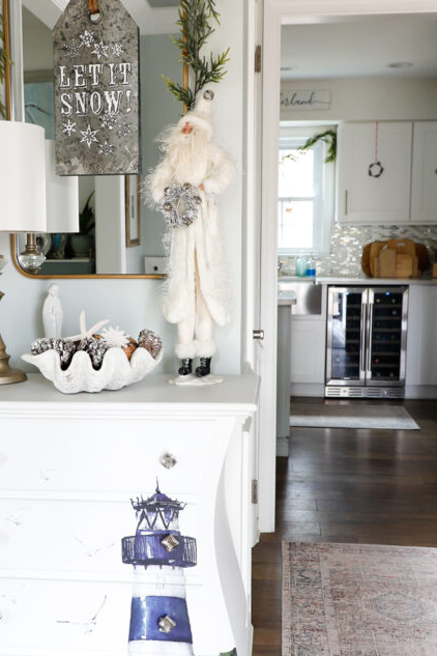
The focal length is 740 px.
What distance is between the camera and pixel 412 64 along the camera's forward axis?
5995 mm

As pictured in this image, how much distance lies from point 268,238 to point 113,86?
1.42 meters

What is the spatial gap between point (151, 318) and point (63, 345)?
405mm

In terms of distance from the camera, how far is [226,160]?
194 centimetres

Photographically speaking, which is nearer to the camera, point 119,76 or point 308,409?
point 119,76

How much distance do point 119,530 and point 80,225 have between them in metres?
0.89

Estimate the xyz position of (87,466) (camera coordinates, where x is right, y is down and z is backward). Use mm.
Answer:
(-319, 337, -1787)

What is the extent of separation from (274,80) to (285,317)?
1.54m

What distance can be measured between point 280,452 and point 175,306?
2855 mm

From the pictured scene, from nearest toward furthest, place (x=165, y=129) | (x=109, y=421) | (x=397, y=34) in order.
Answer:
(x=109, y=421)
(x=165, y=129)
(x=397, y=34)

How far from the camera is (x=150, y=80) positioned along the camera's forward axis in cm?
209

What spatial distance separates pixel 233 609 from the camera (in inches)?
72.8

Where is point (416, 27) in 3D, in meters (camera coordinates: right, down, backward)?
(1.32, -2.00, -4.95)

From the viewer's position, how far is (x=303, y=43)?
210 inches

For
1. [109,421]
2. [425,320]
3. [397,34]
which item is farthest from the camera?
[425,320]

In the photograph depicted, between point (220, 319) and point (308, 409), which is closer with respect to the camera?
point (220, 319)

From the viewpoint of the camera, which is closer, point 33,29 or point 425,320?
point 33,29

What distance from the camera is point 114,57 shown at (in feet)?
6.79

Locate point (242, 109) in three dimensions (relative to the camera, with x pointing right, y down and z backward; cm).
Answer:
(7, -62, -210)

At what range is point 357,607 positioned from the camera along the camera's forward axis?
8.83ft

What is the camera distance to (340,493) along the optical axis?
12.9ft

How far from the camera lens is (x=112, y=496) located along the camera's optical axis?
5.85 feet

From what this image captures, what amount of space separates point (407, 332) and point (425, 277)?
2.07ft
